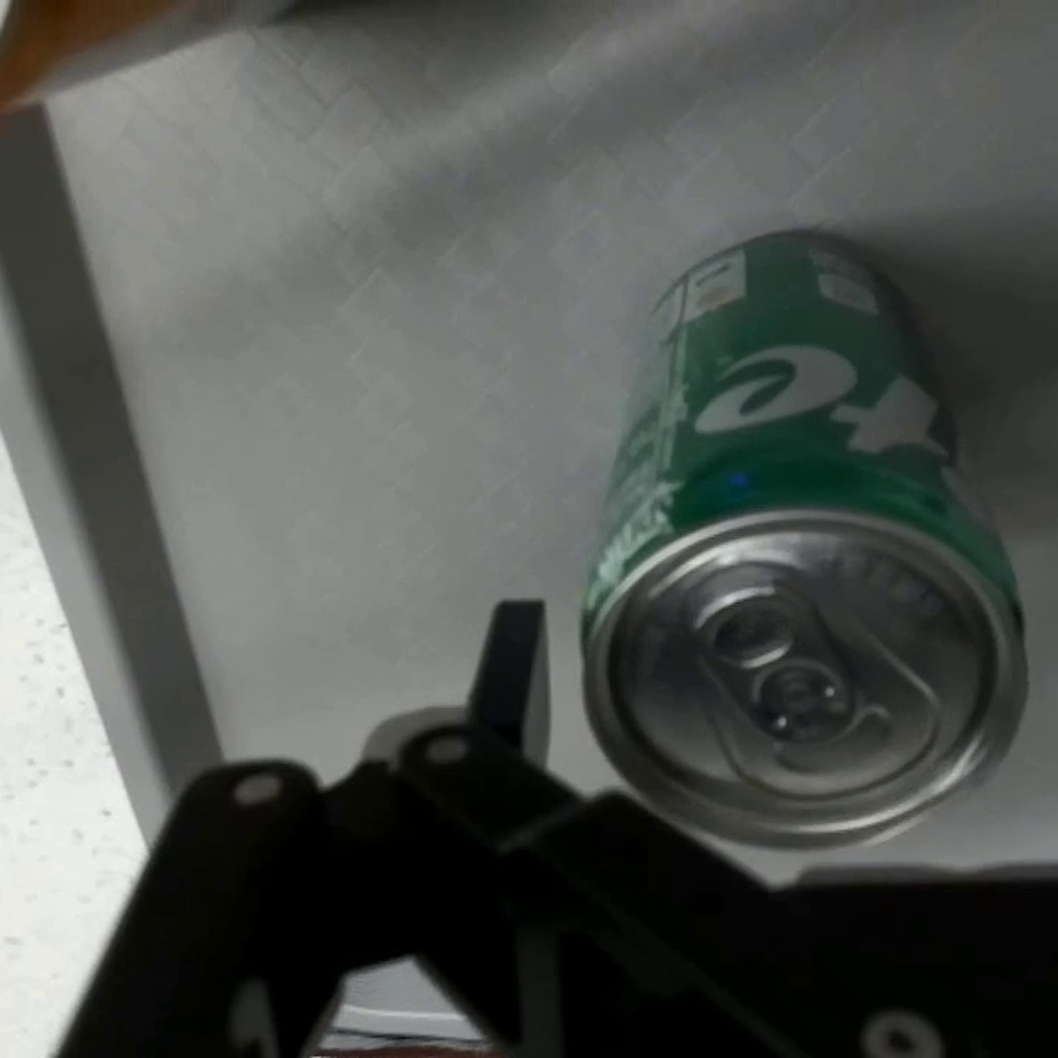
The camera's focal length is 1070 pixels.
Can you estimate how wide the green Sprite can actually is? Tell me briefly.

About 0.048m.

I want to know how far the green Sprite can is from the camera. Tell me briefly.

Around 0.127m.

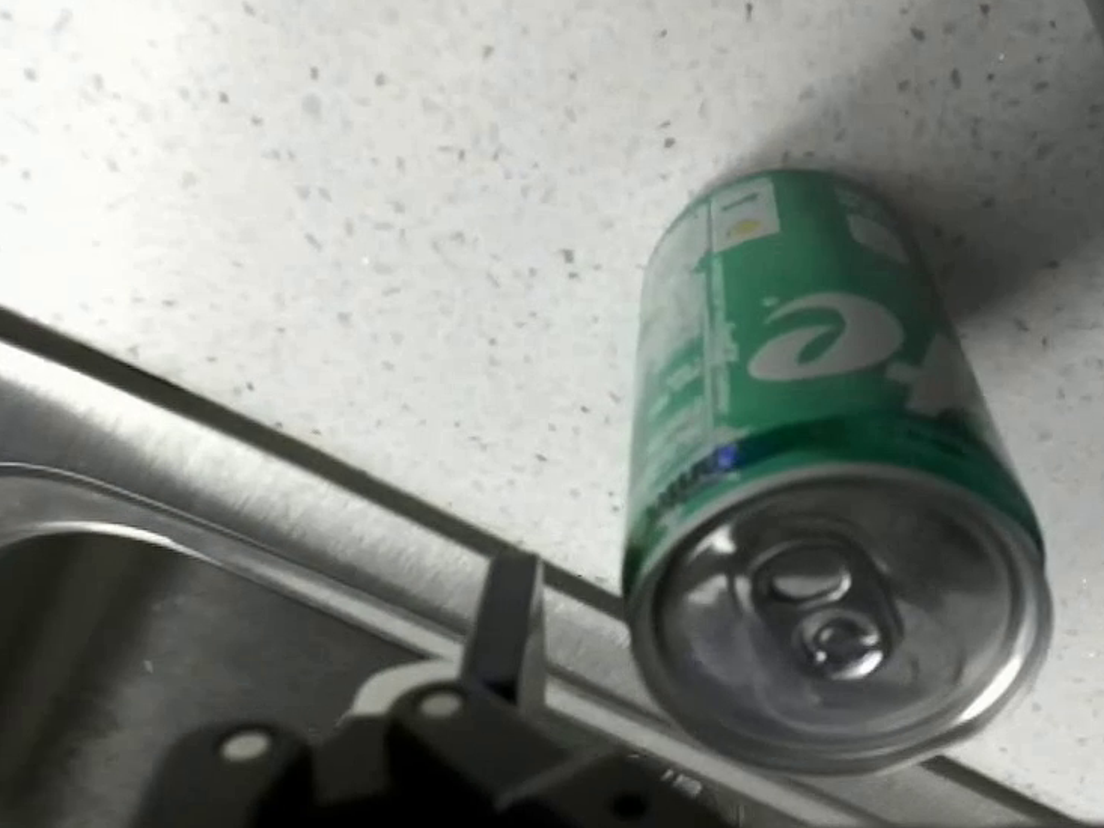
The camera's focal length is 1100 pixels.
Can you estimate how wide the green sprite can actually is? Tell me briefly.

About 0.048m.

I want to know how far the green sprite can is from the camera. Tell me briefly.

Around 0.137m.

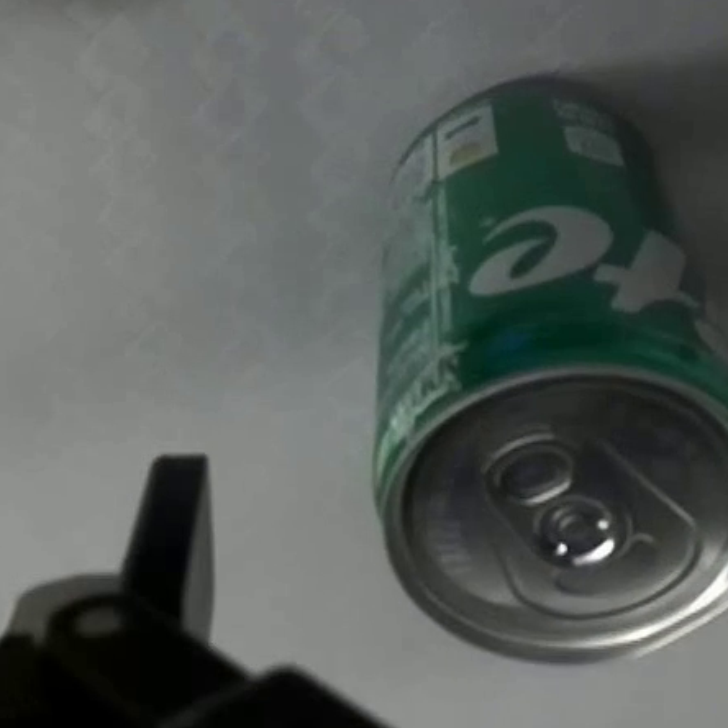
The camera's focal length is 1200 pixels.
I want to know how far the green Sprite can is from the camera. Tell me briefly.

Around 0.165m.

